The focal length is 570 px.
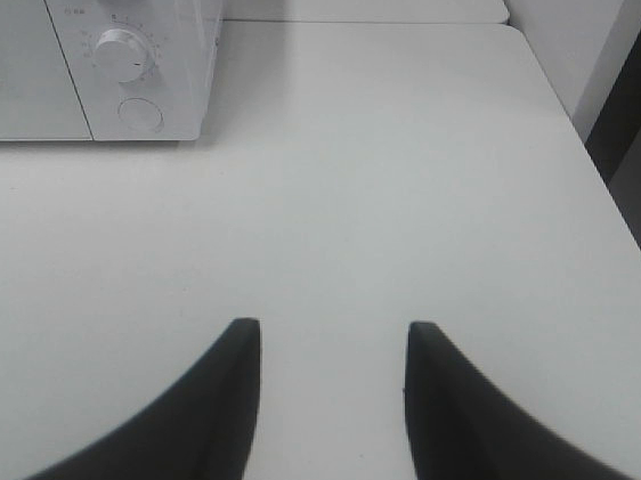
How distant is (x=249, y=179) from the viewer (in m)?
0.503

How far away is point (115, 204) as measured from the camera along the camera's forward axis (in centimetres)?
48.3

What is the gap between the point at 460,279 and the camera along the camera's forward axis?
1.423ft

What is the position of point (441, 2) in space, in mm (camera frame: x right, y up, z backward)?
(153, 299, -705)

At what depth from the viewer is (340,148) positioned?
530 millimetres

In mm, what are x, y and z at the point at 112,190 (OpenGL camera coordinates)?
(-177, 42, -494)

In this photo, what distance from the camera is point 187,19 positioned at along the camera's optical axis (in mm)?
456

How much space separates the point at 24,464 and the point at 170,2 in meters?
0.319

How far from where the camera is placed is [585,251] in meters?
0.451

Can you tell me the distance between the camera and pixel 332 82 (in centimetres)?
59.7

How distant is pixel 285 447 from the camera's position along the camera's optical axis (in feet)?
1.164

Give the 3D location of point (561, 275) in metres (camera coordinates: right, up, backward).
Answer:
(0.185, -0.027, -0.437)

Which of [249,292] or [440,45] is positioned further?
[440,45]

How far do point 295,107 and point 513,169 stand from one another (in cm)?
22.0

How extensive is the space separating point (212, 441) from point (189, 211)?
1.366 feet

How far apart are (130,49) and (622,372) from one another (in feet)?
1.369

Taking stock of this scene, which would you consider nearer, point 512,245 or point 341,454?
point 341,454

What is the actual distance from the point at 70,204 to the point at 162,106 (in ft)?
0.366

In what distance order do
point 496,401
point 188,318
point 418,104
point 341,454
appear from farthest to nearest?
1. point 418,104
2. point 188,318
3. point 341,454
4. point 496,401

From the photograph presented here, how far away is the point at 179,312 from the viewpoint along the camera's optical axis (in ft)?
1.360

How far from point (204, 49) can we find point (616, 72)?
39.5 cm

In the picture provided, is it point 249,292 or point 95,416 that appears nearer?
point 95,416

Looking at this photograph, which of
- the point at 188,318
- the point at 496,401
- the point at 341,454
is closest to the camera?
the point at 496,401
